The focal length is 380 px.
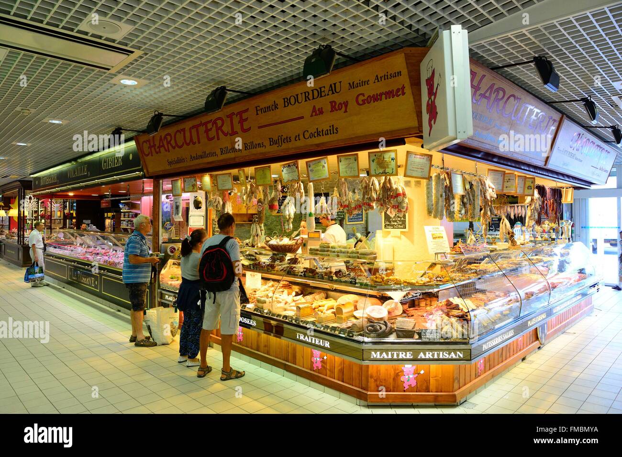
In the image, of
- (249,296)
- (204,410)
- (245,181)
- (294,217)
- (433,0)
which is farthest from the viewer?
(294,217)

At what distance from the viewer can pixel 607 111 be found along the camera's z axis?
20.5ft

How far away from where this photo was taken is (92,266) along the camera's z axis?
8711 millimetres

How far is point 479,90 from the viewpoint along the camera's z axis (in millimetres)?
4117

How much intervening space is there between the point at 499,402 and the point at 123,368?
446cm

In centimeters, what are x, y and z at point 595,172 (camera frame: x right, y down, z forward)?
(632, -125, 845)

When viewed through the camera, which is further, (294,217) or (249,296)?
(294,217)

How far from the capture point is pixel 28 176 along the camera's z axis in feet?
53.2

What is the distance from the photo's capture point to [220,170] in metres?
5.97

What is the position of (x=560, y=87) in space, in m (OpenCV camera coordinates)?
(3.43, -1.94, 5.23)

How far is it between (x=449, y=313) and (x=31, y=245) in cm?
1195

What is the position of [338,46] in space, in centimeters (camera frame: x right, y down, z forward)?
(28, -191, 398)

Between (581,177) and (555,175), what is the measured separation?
1.39m

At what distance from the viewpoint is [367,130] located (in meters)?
3.95

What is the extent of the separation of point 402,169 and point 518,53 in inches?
84.1

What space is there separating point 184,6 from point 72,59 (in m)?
1.80

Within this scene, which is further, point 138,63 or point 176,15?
point 138,63

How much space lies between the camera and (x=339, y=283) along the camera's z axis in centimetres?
436

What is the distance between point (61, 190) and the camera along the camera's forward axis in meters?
11.4

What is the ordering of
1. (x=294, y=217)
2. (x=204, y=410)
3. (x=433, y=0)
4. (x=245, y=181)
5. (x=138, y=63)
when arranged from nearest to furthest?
(x=433, y=0), (x=204, y=410), (x=138, y=63), (x=245, y=181), (x=294, y=217)

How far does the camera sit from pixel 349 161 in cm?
461

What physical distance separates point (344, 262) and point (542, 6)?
315 centimetres

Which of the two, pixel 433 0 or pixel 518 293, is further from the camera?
pixel 518 293
